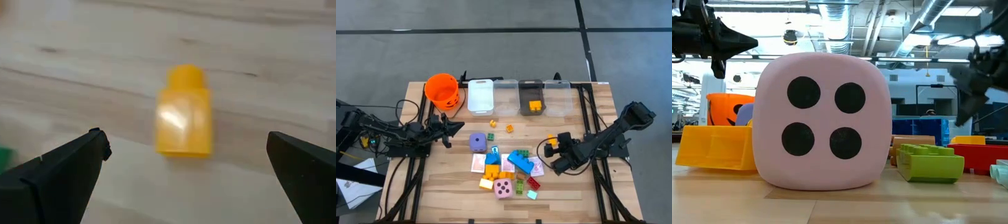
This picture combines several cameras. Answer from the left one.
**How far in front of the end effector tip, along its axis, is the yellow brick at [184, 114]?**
24 mm

